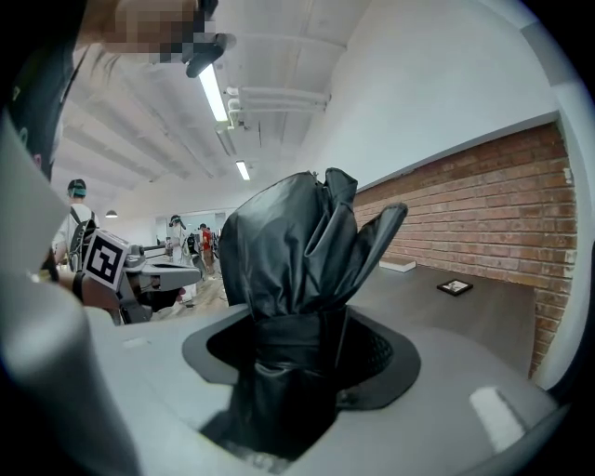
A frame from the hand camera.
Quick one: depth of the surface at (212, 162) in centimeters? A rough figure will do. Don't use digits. Three hundred forty-one centimetres.
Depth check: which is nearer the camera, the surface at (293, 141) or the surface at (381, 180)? The surface at (381, 180).
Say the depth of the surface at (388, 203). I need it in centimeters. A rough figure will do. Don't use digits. One hundred three centimetres.
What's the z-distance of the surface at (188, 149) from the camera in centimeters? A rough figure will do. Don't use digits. Two hundred fifty-four centimetres.
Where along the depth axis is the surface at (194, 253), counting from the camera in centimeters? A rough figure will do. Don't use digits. Two hundred fifteen centimetres.
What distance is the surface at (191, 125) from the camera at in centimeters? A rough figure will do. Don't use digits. One hundred eighty-six centimetres.
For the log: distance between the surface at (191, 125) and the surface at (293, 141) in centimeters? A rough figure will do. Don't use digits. Two hundred fifteen centimetres.
